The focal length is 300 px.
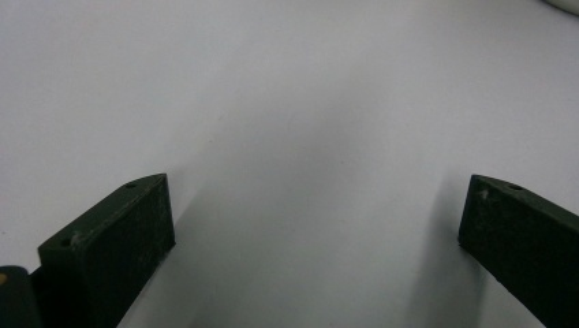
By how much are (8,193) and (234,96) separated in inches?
3.36

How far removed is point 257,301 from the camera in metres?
0.089

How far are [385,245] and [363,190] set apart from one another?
0.019 m

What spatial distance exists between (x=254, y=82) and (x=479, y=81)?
0.092 m

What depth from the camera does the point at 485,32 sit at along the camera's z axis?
131 mm

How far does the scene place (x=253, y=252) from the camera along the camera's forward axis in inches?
3.73

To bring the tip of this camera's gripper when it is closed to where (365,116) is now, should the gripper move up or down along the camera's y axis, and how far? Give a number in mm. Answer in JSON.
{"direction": "up", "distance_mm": 26}

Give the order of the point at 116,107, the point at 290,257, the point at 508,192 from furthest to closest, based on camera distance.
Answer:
the point at 116,107 > the point at 290,257 > the point at 508,192

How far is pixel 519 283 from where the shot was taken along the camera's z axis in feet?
0.224

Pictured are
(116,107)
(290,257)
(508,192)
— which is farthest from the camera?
(116,107)

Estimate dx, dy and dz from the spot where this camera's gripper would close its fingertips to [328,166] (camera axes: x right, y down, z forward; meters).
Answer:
(0.004, -0.007, -0.007)

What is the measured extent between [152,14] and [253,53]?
0.053 metres

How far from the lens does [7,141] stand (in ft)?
0.361

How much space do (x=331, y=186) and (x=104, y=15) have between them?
12.9cm

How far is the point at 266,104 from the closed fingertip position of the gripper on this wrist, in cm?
3.6

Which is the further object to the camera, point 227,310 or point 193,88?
point 193,88

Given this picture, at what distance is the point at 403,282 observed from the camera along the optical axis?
0.299 ft

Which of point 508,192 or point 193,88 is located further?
point 193,88

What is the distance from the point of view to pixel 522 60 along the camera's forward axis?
0.409 ft

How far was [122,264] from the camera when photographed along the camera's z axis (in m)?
0.062

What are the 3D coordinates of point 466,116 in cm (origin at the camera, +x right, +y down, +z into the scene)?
(6.8, -1.8, 11.4)

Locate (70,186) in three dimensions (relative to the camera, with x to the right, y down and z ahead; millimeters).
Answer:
(-77, 8, 103)

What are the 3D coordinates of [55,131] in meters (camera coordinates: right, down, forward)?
(-0.089, -0.012, 0.112)

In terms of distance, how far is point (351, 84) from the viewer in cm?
12.0

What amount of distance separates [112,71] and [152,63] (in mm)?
16

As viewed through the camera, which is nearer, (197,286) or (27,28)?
(197,286)

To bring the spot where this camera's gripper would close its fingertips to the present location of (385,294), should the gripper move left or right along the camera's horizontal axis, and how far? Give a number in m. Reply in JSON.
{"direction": "right", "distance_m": 0.020}
